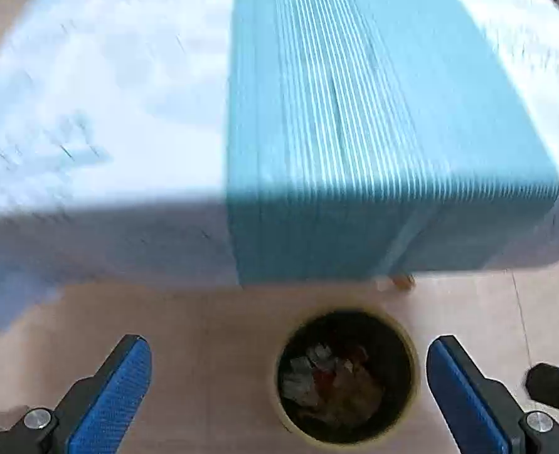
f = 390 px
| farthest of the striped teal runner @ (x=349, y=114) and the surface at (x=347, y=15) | The surface at (x=347, y=15) |
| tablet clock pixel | Not in view |
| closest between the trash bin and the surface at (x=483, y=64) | The surface at (x=483, y=64) |
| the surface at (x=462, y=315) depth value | 81.9 cm |
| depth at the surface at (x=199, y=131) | 22.5 cm |
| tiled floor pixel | (x=186, y=377) |
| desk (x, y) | (x=97, y=77) |
